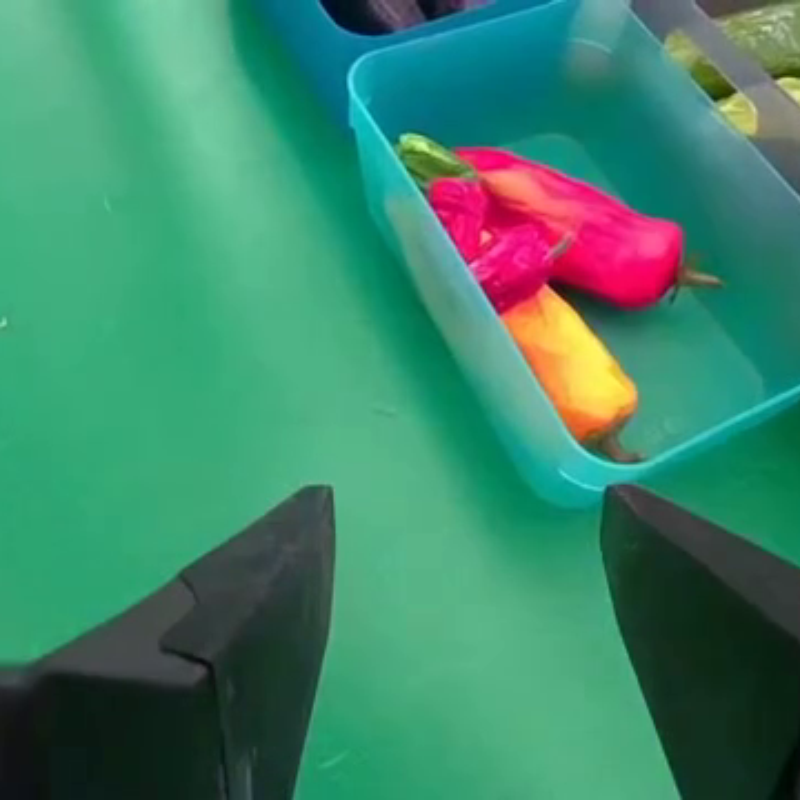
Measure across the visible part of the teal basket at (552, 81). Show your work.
True span ≈ 13.3 cm
Edge pixels: (432, 315), (740, 137)
Span in the image = √((740 - 432)² + (315 - 137)²) = 356 px
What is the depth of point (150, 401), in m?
0.276
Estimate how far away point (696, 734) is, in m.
0.085
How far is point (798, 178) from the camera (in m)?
0.259
